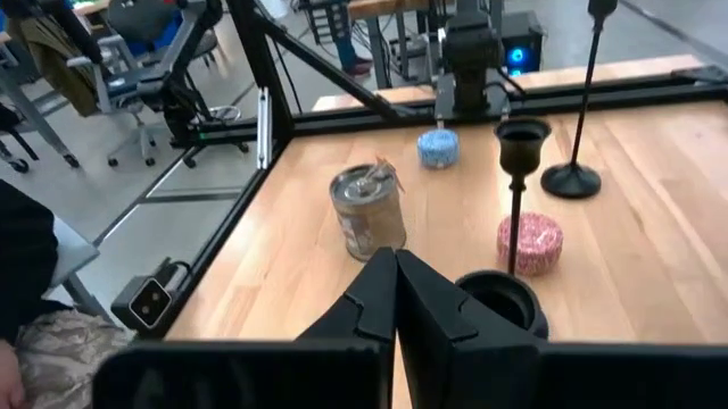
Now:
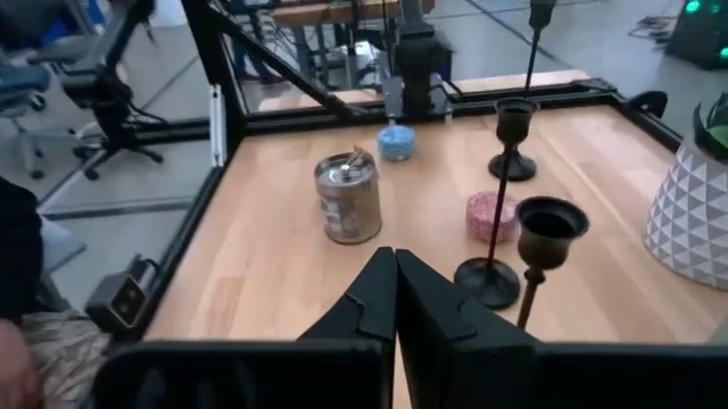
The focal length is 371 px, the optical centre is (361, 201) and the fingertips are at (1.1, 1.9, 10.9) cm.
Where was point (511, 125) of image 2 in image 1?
[515, 155]
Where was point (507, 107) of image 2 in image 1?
[511, 130]
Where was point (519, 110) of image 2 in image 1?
[527, 135]
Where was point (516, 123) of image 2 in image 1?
[522, 152]
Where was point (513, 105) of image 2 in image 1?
[520, 127]
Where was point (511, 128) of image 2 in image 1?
[515, 159]
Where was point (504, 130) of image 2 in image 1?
[507, 159]
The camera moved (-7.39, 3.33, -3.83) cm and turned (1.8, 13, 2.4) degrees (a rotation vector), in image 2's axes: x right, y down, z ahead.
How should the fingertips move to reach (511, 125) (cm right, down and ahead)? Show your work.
In image 1: (515, 155)
Lens distortion: small
With the camera's turn undone = (515, 155) rotated by (-1.8, -13, -2.4) degrees = (421, 165)
Parallax in x = 421 − 511 = -90 px
Pixels from centre = 421 − 361 = 60 px
Depth = (focal length × move right − pixels from centre × move ahead) ÷ parallax = (371 × (-7.39) − 60 × (-3.83)) ÷ (-90) = (-2741.69 − (-229.8)) ÷ (-90) = -2511.89 ÷ (-90) = 27.9 cm
Right of the camera = (x − centre x) × depth ÷ focal length = (511 − 361) × 27.9 ÷ 371 = 11.3 cm
Down from the camera = (y − centre y) × depth ÷ focal length = (125 − 201) × 27.9 ÷ 371 = -5.7 cm
Offset = (right, down, depth) − fingertips = (11.3, -5.7, 27.9) − (1.1, 1.9, 10.9) = (10.2, -7.6, 17.0) cm
Between the fingers? no
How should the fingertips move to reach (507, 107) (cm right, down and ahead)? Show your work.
In image 1: (511, 130)
Lens distortion: small
With the camera's turn undone = (511, 130) rotated by (-1.8, -13, -2.4) degrees = (417, 142)
Parallax in x = 417 − 507 = -90 px
Pixels from centre = 417 − 361 = 56 px
Depth = (focal length × move right − pixels from centre × move ahead) ÷ parallax = (371 × (-7.39) − 56 × (-3.83)) ÷ (-90) = (-2741.69 − (-214.48)) ÷ (-90) = -2527.21 ÷ (-90) = 28.1 cm
Right of the camera = (x − centre x) × depth ÷ focal length = (507 − 361) × 28.1 ÷ 371 = 11.1 cm
Down from the camera = (y − centre y) × depth ÷ focal length = (107 − 201) × 28.1 ÷ 371 = -7.1 cm
Offset = (right, down, depth) − fingertips = (11.1, -7.1, 28.1) − (1.1, 1.9, 10.9) = (10.0, -9.0, 17.2) cm
Between the fingers? no
